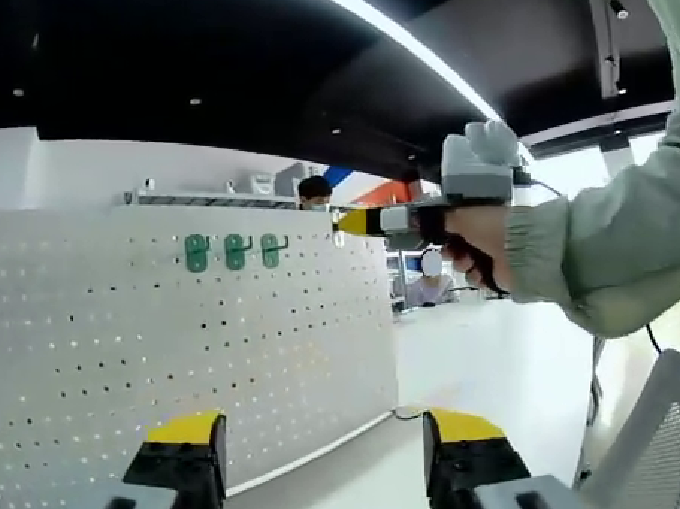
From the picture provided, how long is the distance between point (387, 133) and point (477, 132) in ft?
12.758

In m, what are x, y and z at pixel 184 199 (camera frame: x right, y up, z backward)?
(-1.247, 0.459, -2.315)

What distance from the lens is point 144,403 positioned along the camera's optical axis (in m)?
0.264

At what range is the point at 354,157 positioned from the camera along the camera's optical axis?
163.91 inches

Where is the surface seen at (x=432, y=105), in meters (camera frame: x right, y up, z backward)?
(1.112, 1.769, -3.346)

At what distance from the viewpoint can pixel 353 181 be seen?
15.025 ft

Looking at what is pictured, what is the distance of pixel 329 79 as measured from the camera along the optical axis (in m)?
2.668

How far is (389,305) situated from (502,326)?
793mm

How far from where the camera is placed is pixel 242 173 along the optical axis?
3168 mm

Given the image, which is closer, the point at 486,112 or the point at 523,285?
the point at 523,285

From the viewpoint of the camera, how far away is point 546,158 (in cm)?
459.6

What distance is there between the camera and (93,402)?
0.224 metres

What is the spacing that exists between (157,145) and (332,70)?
1.797m

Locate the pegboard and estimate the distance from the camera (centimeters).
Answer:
[136,364], 26.8 centimeters

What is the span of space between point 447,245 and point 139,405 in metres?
0.356

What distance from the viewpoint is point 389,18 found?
158.9 centimetres

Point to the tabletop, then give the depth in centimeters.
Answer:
(495, 364), 69.8 centimeters

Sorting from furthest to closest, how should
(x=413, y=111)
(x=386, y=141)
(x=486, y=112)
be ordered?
(x=386, y=141) > (x=413, y=111) > (x=486, y=112)

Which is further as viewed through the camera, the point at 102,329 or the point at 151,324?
the point at 151,324
